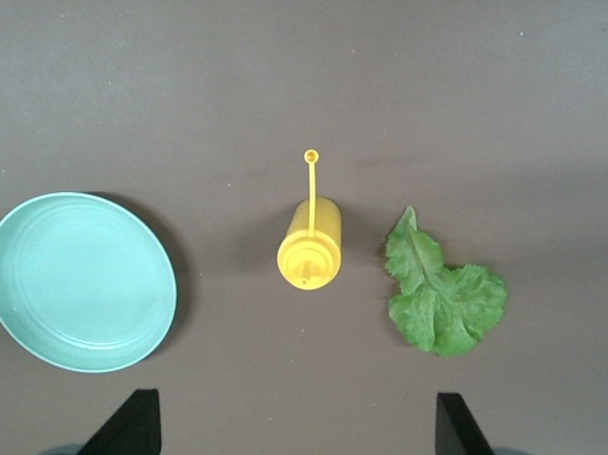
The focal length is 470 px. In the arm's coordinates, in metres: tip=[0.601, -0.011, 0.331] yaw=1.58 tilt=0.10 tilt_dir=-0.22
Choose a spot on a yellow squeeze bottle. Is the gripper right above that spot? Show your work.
Yellow squeeze bottle: pixel (310, 251)
Spot straight below the gripper: (321, 260)
Offset right in the image ≈ -0.008 m
Offset up in the image ≈ 0.007 m
Image right, in the arm's axes = (cos(yaw), sin(yaw)) = (cos(1.58), sin(1.58)) = (-0.009, 1.000)
Image up, in the arm's axes = (-sin(yaw), cos(yaw)) = (-1.000, -0.009)
Move = offset right × image right + offset up × image up = -0.008 × (-0.009, 1.000) + 0.007 × (-1.000, -0.009) = (-0.007, -0.008) m
Target = tip + move = (0.601, -0.011) + (-0.007, -0.008) = (0.594, -0.019) m
Length of the move = √((-0.007)² + (-0.008)²) = 0.011 m
Lined up (within 0.02 m)? 0.011 < 0.02, so yes
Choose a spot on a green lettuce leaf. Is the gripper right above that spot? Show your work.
Green lettuce leaf: pixel (445, 309)
Spot straight below the gripper: (321, 260)
Offset right in the image ≈ 0.124 m
Offset up in the image ≈ -0.096 m
Image right, in the arm's axes = (cos(yaw), sin(yaw)) = (cos(1.58), sin(1.58)) = (-0.009, 1.000)
Image up, in the arm's axes = (-sin(yaw), cos(yaw)) = (-1.000, -0.009)
Move = offset right × image right + offset up × image up = 0.124 × (-0.009, 1.000) + (-0.096) × (-1.000, -0.009) = (0.095, 0.125) m
Target = tip + move = (0.601, -0.011) + (0.095, 0.125) = (0.696, 0.114) m
Length of the move = √(0.095² + 0.125²) = 0.157 m
Lined up (within 0.02 m)? 0.157 ≥ 0.02, so no
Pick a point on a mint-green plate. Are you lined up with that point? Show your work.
Mint-green plate: pixel (79, 279)
Spot straight below the gripper: (321, 260)
Offset right in the image ≈ -0.266 m
Offset up in the image ≈ -0.061 m
Image right, in the arm's axes = (cos(yaw), sin(yaw)) = (cos(1.58), sin(1.58)) = (-0.009, 1.000)
Image up, in the arm's axes = (-sin(yaw), cos(yaw)) = (-1.000, -0.009)
Move = offset right × image right + offset up × image up = -0.266 × (-0.009, 1.000) + (-0.061) × (-1.000, -0.009) = (0.063, -0.265) m
Target = tip + move = (0.601, -0.011) + (0.063, -0.265) = (0.664, -0.276) m
Length of the move = √(0.063² + (-0.265)²) = 0.272 m
Lined up (within 0.02 m)? 0.272 ≥ 0.02, so no
